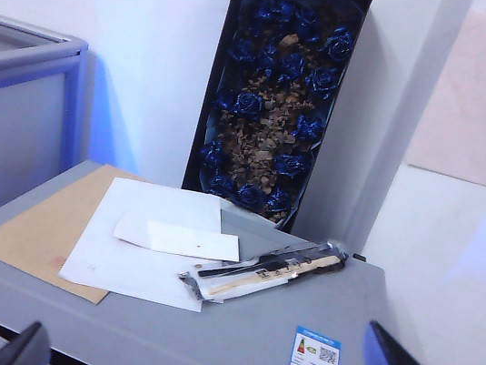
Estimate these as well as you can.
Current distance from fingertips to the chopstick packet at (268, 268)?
Something like 38 cm.
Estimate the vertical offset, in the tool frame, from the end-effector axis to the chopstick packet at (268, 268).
Move the gripper 26 cm down.
